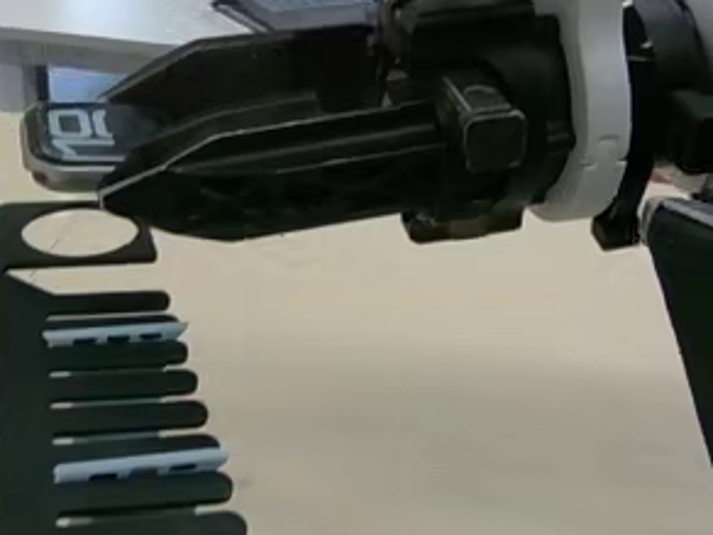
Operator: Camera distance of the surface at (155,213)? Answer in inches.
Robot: about 7.6 inches
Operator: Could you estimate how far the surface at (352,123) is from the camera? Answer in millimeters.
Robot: about 203 millimeters
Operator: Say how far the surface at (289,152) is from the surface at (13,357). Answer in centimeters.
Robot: about 6.8 centimeters
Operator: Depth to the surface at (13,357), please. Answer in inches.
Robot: about 6.8 inches
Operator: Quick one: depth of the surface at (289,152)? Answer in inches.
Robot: about 7.7 inches
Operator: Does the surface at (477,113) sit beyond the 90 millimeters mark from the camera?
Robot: yes
